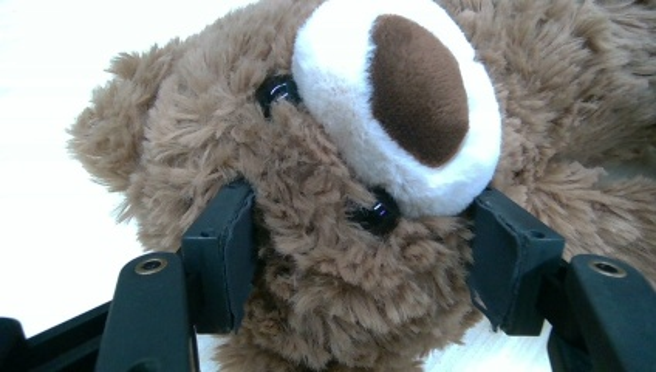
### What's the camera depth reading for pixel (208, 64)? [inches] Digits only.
4

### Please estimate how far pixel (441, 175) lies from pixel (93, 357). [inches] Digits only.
3

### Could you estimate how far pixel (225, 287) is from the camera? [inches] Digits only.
3

